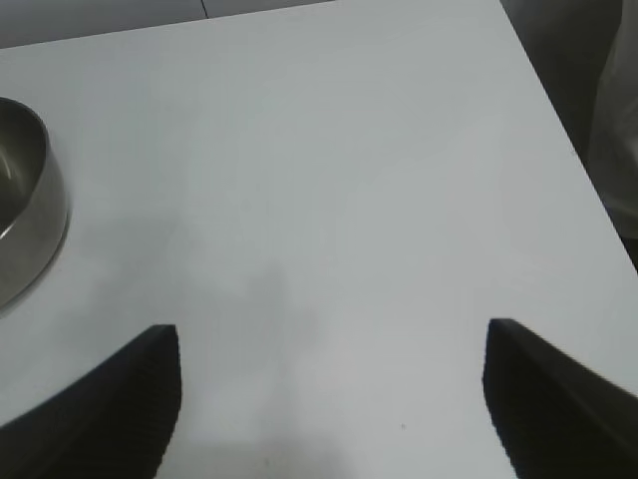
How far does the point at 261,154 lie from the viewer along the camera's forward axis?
0.45 meters

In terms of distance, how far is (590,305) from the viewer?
332 mm

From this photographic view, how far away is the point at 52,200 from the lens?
37.2 centimetres

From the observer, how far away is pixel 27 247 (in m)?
0.35

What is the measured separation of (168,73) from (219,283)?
0.27 m

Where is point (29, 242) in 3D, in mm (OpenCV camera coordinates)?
(-199, 10, 351)

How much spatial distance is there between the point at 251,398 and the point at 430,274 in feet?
0.47

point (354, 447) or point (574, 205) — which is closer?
point (354, 447)

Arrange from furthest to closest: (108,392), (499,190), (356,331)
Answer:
1. (499,190)
2. (356,331)
3. (108,392)

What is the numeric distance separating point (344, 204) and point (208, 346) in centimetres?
14.9

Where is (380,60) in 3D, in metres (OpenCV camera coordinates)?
(0.058, -0.168, 0.513)

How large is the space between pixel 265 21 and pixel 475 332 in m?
0.42

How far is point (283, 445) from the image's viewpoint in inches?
11.57

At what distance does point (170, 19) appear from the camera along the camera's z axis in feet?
1.97

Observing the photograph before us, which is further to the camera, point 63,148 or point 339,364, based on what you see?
point 63,148

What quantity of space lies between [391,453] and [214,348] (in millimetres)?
128

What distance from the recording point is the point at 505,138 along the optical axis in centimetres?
43.1

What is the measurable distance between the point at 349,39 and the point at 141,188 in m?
0.27

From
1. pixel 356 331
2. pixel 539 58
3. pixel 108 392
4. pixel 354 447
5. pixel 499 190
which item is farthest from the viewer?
pixel 539 58

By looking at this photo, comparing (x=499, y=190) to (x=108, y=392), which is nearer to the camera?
(x=108, y=392)

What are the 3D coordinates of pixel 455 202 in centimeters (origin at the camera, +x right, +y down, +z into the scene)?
(10.2, -2.0, 39.5)

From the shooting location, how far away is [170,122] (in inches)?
18.96

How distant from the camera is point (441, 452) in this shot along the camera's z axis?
285 mm
